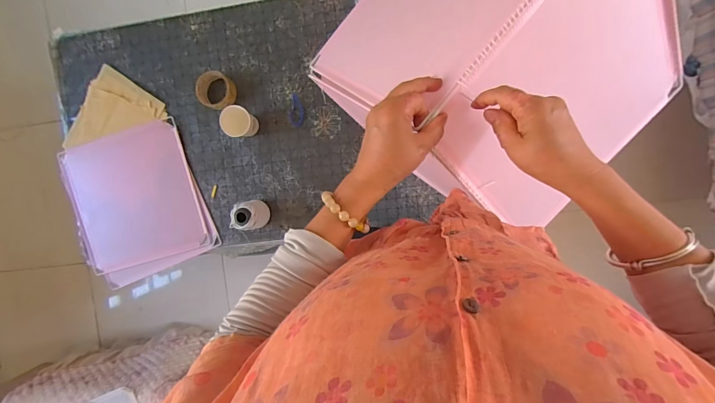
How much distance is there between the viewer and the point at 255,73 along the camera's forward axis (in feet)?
2.904

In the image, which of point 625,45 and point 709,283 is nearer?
point 709,283

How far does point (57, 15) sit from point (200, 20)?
98.3 centimetres

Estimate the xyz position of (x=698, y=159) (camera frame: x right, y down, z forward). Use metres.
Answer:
(0.942, -0.116, 0.945)

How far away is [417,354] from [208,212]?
2.814ft

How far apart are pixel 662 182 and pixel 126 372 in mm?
1810

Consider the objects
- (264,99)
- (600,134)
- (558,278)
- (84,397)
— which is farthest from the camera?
(84,397)

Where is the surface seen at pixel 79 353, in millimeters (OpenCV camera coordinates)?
(-1081, 590, 1331)

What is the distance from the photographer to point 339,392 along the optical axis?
17.0cm

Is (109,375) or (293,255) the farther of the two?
(109,375)

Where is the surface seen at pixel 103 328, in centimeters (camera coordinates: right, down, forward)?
(-110.1, 55.0, 148.1)

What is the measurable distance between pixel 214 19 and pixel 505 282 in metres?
0.976

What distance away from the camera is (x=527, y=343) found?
17.5cm

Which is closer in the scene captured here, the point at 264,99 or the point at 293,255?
the point at 293,255

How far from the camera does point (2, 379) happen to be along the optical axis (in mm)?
1613

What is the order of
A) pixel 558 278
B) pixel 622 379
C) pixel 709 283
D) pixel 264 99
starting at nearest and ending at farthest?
pixel 622 379 < pixel 558 278 < pixel 709 283 < pixel 264 99

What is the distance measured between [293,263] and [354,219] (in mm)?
73

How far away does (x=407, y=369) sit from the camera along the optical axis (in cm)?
17.3

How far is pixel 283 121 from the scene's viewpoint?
2.896 ft

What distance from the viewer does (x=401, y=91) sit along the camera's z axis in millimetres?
356

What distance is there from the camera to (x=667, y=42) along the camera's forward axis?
47.7 cm

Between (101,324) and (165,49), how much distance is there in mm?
1247

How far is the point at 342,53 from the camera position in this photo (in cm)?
60.1
